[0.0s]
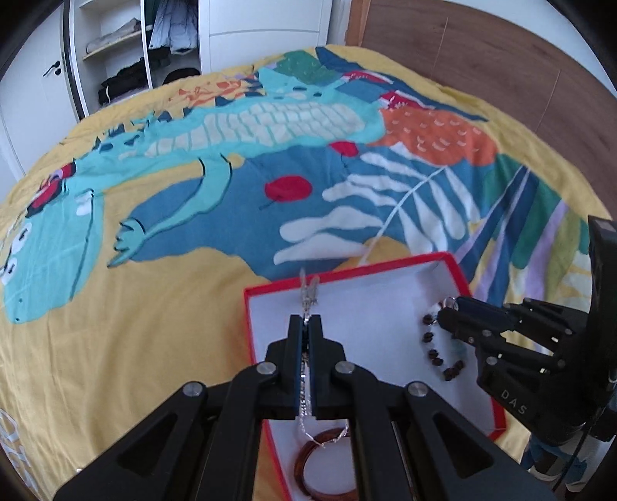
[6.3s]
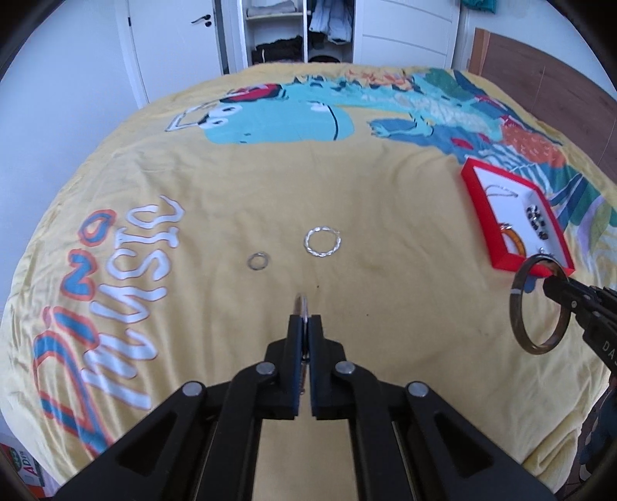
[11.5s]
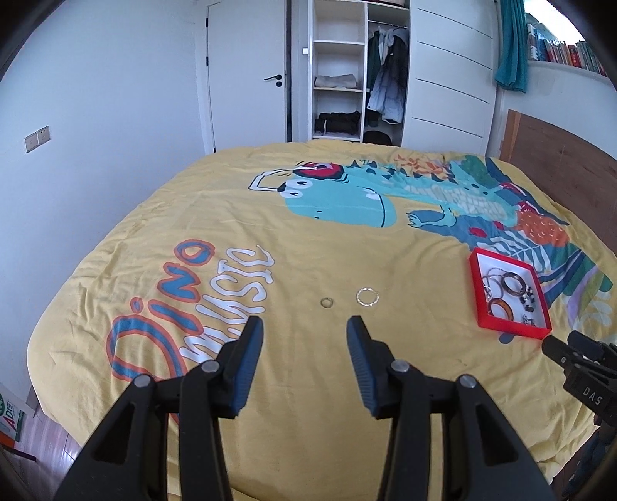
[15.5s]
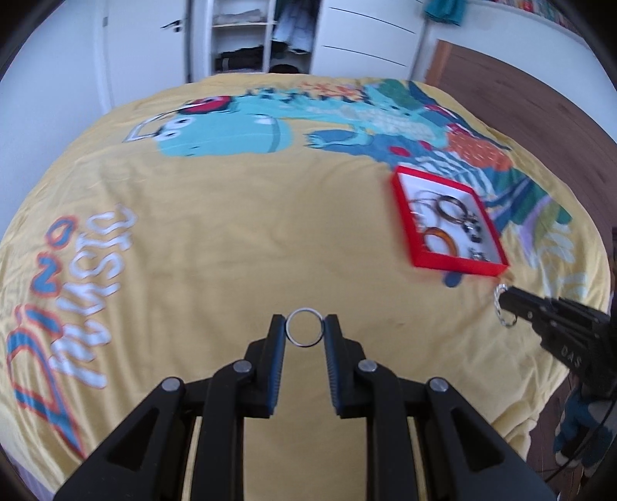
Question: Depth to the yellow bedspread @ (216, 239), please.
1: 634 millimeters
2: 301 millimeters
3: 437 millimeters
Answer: 2: 301 millimeters

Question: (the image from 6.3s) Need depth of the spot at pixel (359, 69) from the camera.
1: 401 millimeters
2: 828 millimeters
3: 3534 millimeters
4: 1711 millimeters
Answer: 2: 828 millimeters

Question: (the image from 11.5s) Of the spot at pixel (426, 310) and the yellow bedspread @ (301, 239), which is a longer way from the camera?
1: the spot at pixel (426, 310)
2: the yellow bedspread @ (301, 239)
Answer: 2: the yellow bedspread @ (301, 239)

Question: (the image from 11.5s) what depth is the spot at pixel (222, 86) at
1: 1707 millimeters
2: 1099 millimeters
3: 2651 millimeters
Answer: 1: 1707 millimeters

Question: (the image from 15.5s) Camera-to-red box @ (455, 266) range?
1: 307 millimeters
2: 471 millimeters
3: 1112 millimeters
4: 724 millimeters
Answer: 1: 307 millimeters

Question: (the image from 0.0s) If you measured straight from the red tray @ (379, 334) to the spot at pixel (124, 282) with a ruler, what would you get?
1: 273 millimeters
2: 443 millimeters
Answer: 1: 273 millimeters

